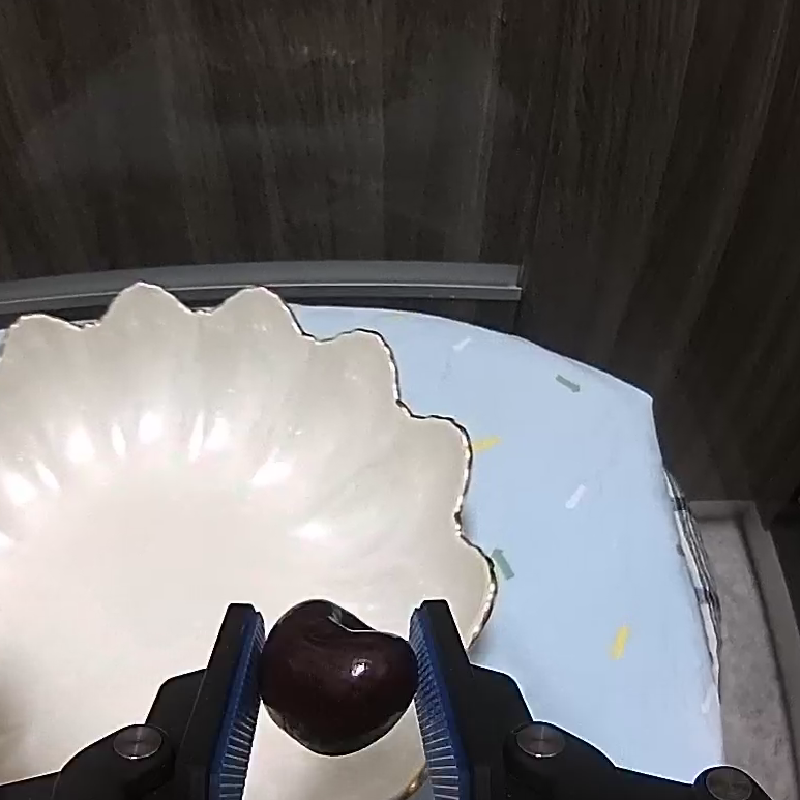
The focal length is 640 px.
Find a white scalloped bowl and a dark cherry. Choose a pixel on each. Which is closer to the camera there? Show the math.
White scalloped bowl: pixel (53, 546), depth ≈ 29.3 cm
Dark cherry: pixel (334, 682), depth ≈ 10.3 cm
Comparison: 10.3 < 29.3
Closer: dark cherry
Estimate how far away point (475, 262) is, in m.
0.51
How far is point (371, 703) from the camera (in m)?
0.10
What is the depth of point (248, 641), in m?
0.11
